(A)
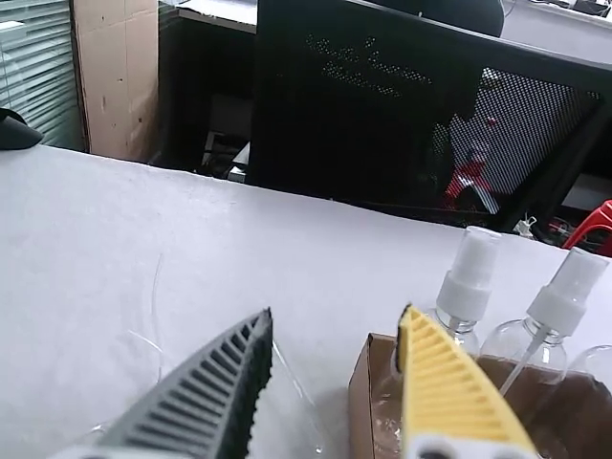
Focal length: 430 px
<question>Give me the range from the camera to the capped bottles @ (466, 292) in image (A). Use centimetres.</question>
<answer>23.0</answer>
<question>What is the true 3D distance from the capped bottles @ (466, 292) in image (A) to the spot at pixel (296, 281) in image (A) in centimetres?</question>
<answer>24.9</answer>
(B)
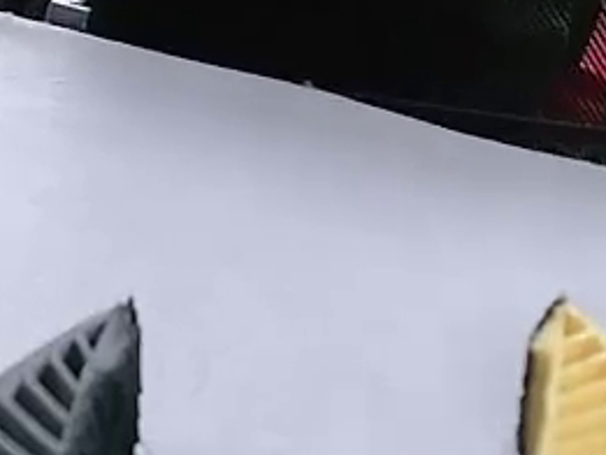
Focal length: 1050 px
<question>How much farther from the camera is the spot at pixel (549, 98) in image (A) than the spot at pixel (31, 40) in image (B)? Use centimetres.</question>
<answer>16.5</answer>
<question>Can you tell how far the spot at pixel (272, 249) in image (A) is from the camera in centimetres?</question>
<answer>49.9</answer>
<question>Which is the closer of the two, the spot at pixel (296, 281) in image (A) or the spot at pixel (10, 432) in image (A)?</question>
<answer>spot at pixel (10, 432) in image (A)</answer>
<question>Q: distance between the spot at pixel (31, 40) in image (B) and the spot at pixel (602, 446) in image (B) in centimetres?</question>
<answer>43.7</answer>
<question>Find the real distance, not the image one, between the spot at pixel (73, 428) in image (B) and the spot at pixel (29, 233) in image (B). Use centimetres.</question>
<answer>29.9</answer>
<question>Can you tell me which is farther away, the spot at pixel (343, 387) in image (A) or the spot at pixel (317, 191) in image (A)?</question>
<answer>spot at pixel (317, 191) in image (A)</answer>
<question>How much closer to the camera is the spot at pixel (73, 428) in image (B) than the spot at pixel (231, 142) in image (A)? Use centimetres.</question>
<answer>210.8</answer>
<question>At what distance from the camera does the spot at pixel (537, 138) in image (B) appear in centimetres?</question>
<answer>73.4</answer>
